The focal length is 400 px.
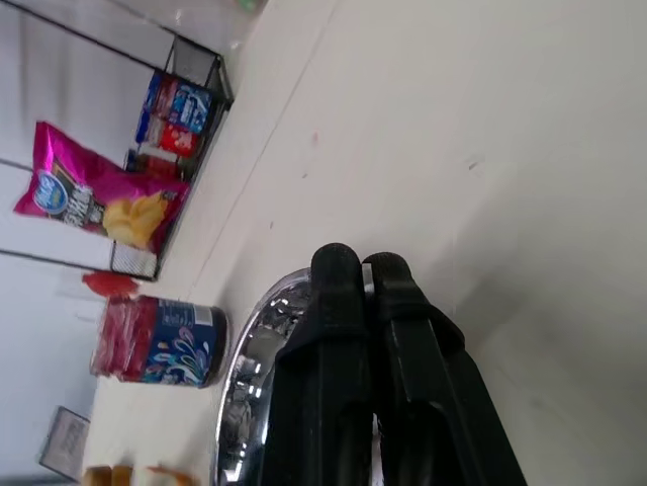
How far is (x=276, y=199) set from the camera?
268mm

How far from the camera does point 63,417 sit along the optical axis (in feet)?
3.390

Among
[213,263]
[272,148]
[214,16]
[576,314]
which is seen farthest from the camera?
[214,16]

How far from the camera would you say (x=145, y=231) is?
539 millimetres

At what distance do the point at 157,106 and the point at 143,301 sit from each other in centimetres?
28.0

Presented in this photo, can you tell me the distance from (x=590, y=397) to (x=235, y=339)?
222 millimetres

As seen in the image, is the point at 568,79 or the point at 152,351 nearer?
the point at 568,79

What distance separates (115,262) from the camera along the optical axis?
0.560 metres

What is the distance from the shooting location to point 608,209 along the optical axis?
8.9cm

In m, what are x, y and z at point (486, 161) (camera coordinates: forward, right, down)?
(0.123, 0.052, -0.025)

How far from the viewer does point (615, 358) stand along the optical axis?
0.081m

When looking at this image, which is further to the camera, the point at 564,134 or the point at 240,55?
the point at 240,55

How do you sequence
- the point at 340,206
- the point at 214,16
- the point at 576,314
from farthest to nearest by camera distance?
the point at 214,16, the point at 340,206, the point at 576,314

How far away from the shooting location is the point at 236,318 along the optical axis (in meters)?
0.281

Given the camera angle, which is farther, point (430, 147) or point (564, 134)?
point (430, 147)

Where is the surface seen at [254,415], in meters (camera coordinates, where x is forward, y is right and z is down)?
(0.192, -0.031, 0.083)

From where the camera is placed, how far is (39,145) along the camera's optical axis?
0.465m

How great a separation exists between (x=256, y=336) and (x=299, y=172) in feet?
0.350

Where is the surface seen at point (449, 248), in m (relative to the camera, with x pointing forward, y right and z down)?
(0.125, 0.041, 0.002)

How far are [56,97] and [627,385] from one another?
73.1cm

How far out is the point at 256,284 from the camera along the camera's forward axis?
26.4cm

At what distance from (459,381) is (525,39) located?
0.112m
